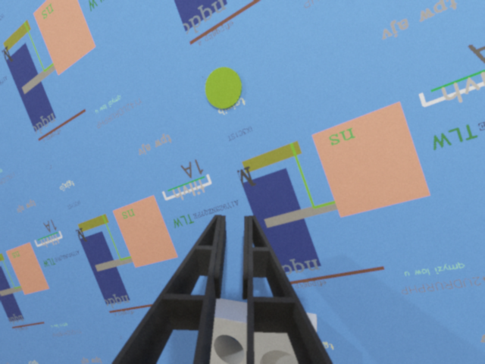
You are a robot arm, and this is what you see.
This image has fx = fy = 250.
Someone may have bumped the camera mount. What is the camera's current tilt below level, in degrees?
68°

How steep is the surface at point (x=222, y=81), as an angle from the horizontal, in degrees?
0°

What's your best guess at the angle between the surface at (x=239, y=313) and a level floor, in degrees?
90°

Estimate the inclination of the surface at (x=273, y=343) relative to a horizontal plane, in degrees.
0°

